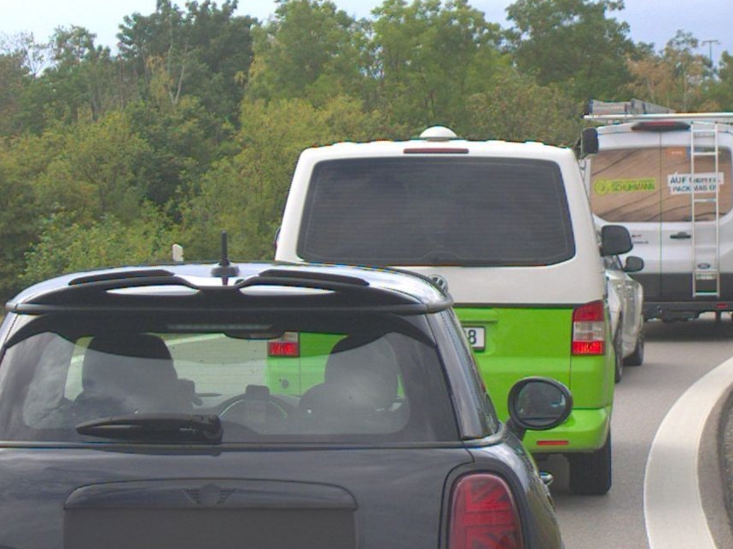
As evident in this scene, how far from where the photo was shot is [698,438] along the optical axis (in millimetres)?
19682

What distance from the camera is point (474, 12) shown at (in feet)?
256

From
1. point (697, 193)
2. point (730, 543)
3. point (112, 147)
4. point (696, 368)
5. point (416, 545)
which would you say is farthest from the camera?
point (112, 147)

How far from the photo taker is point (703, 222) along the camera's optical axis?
32713 mm

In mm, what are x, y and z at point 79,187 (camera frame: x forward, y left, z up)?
(64417, 6336, 1902)

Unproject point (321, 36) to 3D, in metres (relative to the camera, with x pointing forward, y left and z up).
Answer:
(77.41, 1.21, 6.27)

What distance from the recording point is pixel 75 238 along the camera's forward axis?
197 ft

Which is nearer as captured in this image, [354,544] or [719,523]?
[354,544]

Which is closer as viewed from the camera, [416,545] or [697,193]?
[416,545]

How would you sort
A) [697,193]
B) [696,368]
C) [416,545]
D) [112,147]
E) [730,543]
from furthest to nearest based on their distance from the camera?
[112,147] → [697,193] → [696,368] → [730,543] → [416,545]

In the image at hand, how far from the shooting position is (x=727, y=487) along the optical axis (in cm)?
1664

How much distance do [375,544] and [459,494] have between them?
225mm

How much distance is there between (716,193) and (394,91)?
4468 centimetres

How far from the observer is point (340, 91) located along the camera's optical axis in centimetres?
7613

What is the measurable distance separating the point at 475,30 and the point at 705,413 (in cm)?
5652

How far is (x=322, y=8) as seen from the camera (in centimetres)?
7744

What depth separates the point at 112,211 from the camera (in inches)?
2633

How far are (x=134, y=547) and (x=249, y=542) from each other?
0.27 metres

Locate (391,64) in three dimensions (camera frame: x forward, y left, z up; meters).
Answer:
(76.12, -0.64, 5.45)

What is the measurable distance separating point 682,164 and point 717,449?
45.8 feet

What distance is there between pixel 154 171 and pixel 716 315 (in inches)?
1728

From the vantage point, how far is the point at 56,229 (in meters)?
65.2
